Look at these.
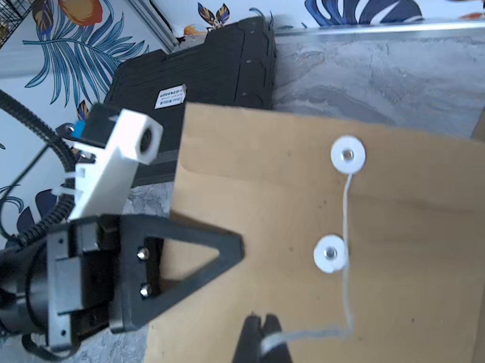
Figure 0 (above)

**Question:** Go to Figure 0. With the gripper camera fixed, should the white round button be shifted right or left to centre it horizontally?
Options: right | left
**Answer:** left

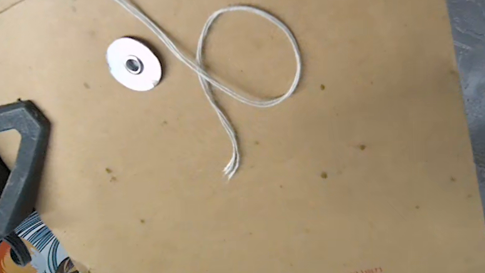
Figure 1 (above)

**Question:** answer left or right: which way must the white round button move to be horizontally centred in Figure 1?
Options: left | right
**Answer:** right

